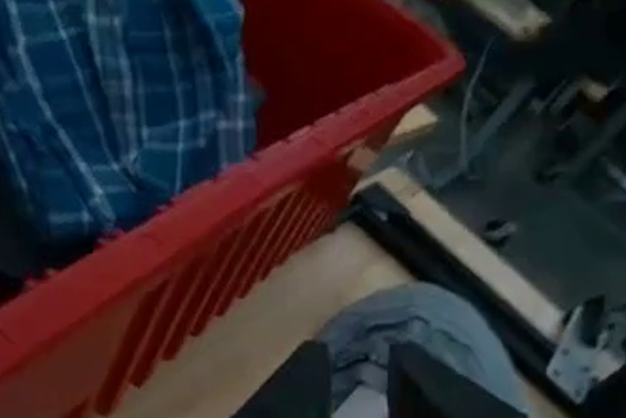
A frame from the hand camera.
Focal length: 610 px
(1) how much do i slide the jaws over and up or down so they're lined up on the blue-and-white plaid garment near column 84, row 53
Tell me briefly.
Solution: Correction is 15 centimeters left and 5 centimeters up.
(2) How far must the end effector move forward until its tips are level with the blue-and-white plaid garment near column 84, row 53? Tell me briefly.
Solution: 30 centimeters along the approach axis.
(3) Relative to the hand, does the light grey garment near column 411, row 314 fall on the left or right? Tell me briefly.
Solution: Right, judging by the image.
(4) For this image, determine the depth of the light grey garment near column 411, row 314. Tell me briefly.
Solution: Looks like 47 centimeters.
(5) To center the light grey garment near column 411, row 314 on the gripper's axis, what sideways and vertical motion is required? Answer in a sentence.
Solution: It's 7 centimeters right and 14 centimeters down in the gripper's frame.
